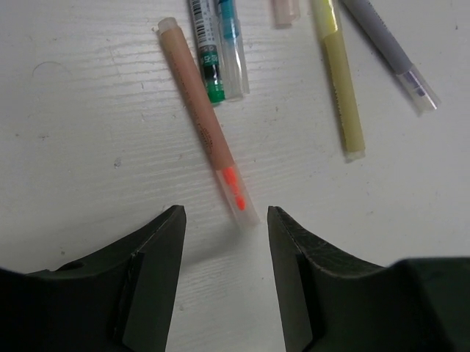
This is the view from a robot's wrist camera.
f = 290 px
- Wedging a spacer between the grey-purple pen @ [386, 48] and the salmon pen @ [202, 121], should it be placed just right or left of the grey-purple pen @ [386, 48] in the image?
(a) right
(b) left
- b
- Which direction should the yellow pen @ [340, 89] be nudged, right or left, to bring it sideways toward the salmon pen @ [202, 121] in the picture?
(a) right
(b) left
- b
- To shove the grey-purple pen @ [386, 48] toward the middle of the image, which side of it do you press on, right or left?
(a) left
(b) right
- b
- If you crop this photo a little at a time from the top edge, which of the grey-purple pen @ [386, 48] or the salmon pen @ [202, 121] gets cut off first?
(a) the grey-purple pen
(b) the salmon pen
- a
